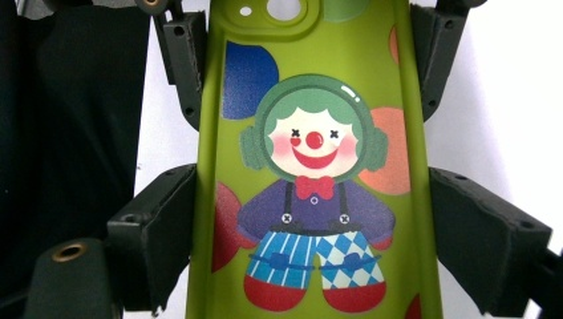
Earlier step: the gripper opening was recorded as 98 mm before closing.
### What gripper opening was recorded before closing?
The recorded gripper opening was 98 mm.

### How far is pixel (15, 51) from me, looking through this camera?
24.4 centimetres.

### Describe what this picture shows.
A green phone case with a cartoon clown on it sits between black gripper fingers above a white surface.

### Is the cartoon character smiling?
Yes, it is.

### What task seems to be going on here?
Gripping or handling a phone case

